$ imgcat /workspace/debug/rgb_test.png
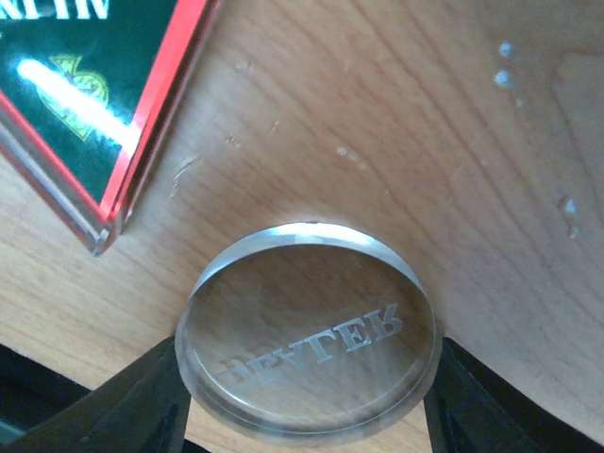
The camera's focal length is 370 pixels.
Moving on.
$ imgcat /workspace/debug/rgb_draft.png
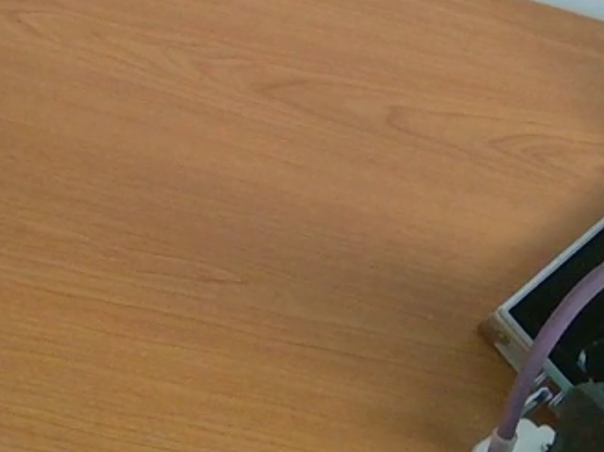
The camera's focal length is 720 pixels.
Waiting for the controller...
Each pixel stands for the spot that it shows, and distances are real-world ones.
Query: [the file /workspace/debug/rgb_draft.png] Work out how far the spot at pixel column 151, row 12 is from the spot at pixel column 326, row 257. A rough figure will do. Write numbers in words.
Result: two hundred forty-nine millimetres
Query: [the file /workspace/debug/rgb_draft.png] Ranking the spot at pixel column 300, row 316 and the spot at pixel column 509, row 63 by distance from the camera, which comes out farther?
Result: the spot at pixel column 509, row 63
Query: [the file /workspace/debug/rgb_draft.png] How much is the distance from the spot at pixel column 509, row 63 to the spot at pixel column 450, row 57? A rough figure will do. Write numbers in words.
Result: fifty-eight millimetres
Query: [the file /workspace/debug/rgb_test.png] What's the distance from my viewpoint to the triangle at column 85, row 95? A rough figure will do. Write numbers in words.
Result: sixty-seven millimetres
